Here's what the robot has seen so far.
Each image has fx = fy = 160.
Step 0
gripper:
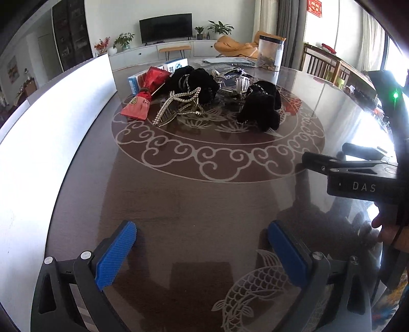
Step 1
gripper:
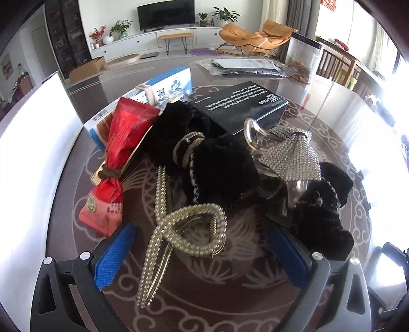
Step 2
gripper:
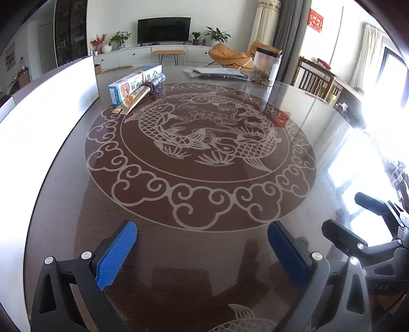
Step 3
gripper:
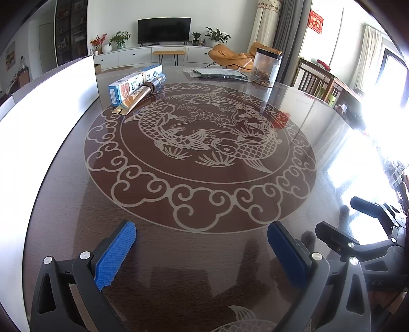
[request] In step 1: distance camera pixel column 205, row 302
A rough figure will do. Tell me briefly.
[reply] I'd say 85 mm.
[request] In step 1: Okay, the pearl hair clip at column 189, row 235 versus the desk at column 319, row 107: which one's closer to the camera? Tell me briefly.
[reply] I'd say the pearl hair clip.
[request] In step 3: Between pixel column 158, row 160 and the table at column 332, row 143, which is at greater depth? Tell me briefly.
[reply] I think the table at column 332, row 143.
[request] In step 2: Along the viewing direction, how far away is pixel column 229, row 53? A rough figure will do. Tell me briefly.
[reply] The camera is 1560 mm from pixel column 229, row 53.
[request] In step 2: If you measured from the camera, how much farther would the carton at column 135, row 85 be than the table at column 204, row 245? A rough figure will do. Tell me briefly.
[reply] By about 124 mm.
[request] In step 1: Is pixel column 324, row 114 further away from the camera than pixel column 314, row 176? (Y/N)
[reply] Y
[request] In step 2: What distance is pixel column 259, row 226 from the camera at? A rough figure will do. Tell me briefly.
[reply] 129 mm.
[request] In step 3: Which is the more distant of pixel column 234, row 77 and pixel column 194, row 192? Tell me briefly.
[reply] The more distant is pixel column 234, row 77.
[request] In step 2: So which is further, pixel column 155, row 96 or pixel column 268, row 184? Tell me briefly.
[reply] That's pixel column 155, row 96.
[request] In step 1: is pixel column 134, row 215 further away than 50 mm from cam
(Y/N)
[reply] Y
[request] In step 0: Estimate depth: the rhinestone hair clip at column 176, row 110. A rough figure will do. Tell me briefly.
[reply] It's roughly 202 mm from the lens.
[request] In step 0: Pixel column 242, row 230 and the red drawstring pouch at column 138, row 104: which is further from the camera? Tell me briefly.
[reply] The red drawstring pouch at column 138, row 104 lies farther out.
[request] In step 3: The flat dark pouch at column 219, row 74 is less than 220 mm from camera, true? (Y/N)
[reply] N
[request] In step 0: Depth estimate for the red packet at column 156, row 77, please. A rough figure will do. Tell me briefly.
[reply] Roughly 212 mm from the viewpoint.
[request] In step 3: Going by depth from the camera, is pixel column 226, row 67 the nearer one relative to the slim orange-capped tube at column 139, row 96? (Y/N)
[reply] N
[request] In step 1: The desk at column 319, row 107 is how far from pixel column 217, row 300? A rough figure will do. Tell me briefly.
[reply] I'd say 325 mm.
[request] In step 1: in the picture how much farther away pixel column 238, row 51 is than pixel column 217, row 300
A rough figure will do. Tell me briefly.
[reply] Around 1463 mm, I think.
